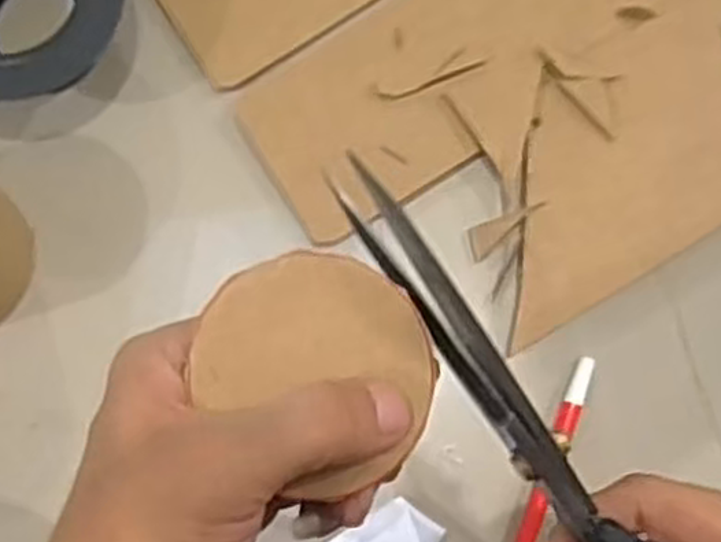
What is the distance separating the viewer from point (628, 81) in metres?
0.515

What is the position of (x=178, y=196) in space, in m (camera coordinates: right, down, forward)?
(-0.093, -0.037, 0.506)

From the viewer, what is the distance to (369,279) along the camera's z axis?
28.8 centimetres

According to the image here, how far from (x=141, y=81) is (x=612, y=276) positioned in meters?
0.253

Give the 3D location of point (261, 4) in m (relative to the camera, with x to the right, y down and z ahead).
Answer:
(-0.052, -0.131, 0.517)

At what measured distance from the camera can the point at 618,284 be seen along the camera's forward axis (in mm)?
499

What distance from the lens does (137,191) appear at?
50.7 centimetres

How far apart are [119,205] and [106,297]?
0.156 feet

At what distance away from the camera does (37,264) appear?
1.624 ft

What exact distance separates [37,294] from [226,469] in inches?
10.99

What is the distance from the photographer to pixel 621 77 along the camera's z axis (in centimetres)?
51.4

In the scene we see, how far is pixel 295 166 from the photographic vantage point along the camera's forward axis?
50.2 centimetres

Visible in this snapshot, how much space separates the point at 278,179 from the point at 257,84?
0.050 m

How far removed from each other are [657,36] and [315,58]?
0.165 metres

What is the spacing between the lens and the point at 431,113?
514 mm

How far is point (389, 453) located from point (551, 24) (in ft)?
1.000

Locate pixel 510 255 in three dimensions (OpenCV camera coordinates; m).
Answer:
(0.072, -0.006, 0.505)

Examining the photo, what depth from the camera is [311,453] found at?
25.5 cm
